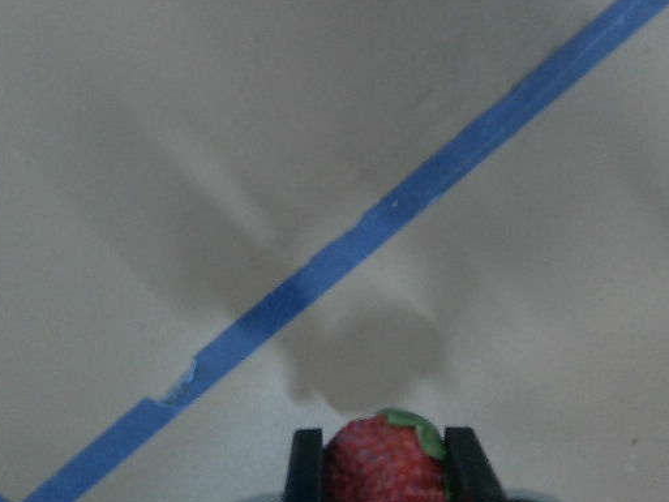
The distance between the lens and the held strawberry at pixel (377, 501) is 5 inches.
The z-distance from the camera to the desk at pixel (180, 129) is 6 inches.
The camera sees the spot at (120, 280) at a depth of 6 inches.
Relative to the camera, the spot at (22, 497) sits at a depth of 7 inches.
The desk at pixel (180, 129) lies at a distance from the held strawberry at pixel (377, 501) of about 4 inches.
